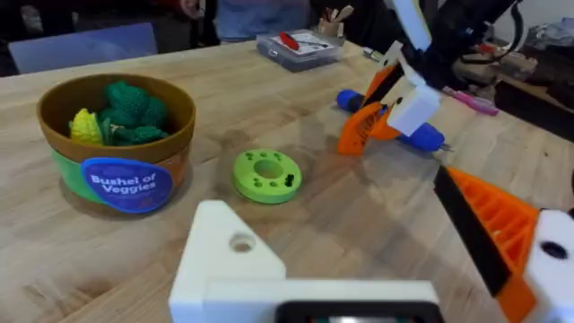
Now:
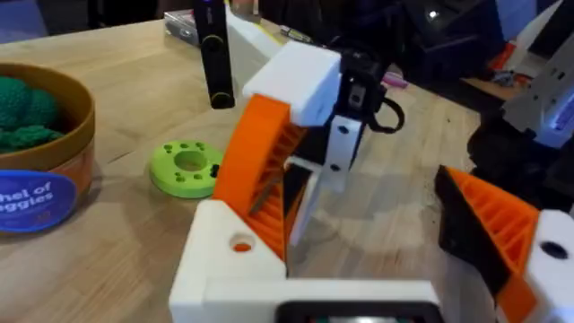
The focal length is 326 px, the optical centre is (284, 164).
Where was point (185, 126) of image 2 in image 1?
[265, 138]
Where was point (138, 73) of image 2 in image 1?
[230, 87]
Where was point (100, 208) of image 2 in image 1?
[188, 201]
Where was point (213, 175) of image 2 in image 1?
[287, 184]
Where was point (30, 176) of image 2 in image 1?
[141, 166]
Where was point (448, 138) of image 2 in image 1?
[545, 173]
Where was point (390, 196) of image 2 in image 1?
hidden
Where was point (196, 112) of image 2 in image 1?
[277, 125]
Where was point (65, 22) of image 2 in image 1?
[172, 42]
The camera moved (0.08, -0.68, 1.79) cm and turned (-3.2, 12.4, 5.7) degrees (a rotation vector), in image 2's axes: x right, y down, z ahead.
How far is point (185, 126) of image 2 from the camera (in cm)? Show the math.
In image 1: (265, 138)
Lens distortion: small
Corrected for the turn = (265, 138) rotated by (3.2, -12.4, -5.7) degrees = (188, 124)
Disparity in x = 188 - 185 = 3 px, too small to triangulate
Depth: about 46.9 cm
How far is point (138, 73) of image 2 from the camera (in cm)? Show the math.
In image 1: (230, 87)
Lens distortion: small
Corrected for the turn = (230, 87) rotated by (3.2, -12.4, -5.7) degrees = (143, 72)
Disparity in x = 143 - 138 = 5 px, too small to triangulate
Depth: about 55.1 cm
